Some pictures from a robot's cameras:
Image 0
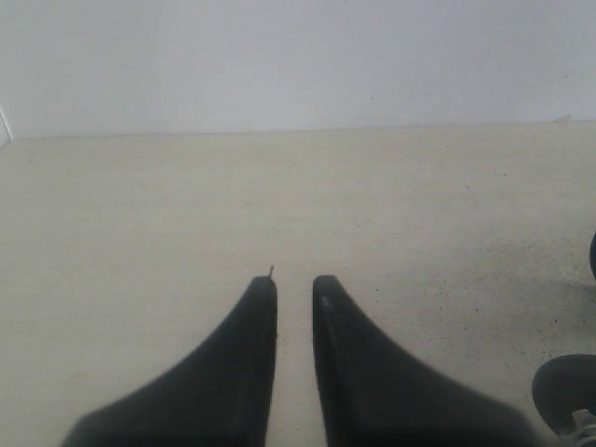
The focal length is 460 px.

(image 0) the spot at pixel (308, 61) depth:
569mm
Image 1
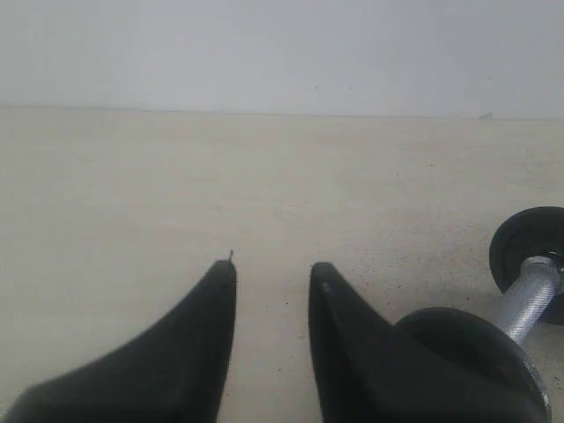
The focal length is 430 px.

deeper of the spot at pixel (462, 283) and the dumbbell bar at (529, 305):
the spot at pixel (462, 283)
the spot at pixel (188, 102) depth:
600mm
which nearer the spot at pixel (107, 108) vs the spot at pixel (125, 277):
the spot at pixel (125, 277)
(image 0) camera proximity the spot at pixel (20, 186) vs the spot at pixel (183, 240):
the spot at pixel (183, 240)
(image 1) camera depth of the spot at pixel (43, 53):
546mm
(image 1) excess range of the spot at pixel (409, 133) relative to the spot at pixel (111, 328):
297mm
